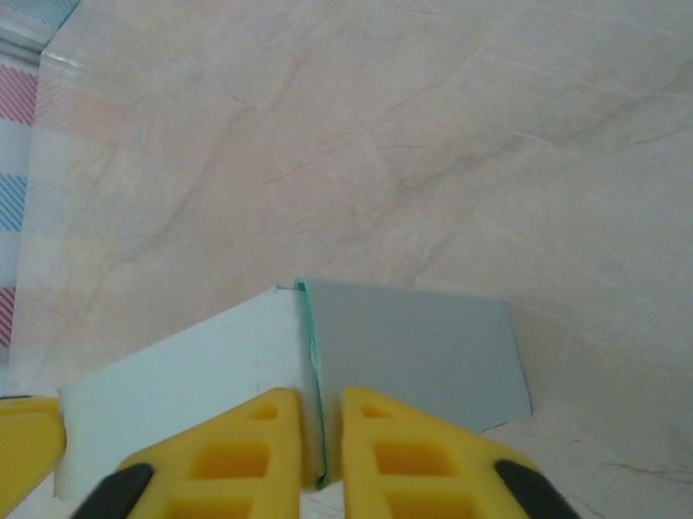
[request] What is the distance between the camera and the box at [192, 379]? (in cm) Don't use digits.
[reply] Twelve centimetres.
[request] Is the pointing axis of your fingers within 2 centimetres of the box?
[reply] No.
